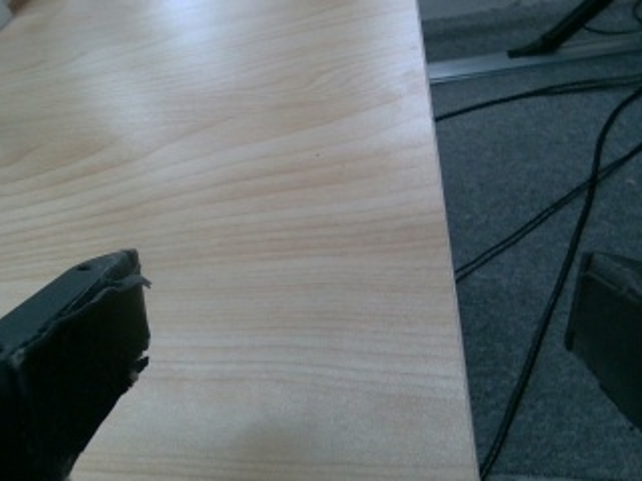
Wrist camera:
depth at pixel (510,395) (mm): 704
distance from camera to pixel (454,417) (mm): 104
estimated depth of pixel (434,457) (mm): 100
